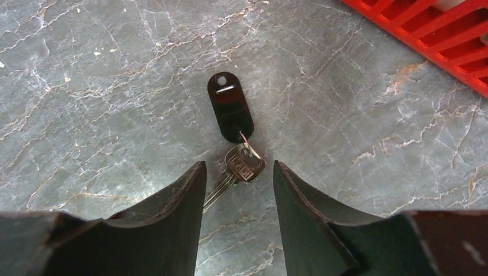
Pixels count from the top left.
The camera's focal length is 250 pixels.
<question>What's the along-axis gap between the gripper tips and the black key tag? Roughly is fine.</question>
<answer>4cm</answer>
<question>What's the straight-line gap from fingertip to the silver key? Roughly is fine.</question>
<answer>1cm</answer>
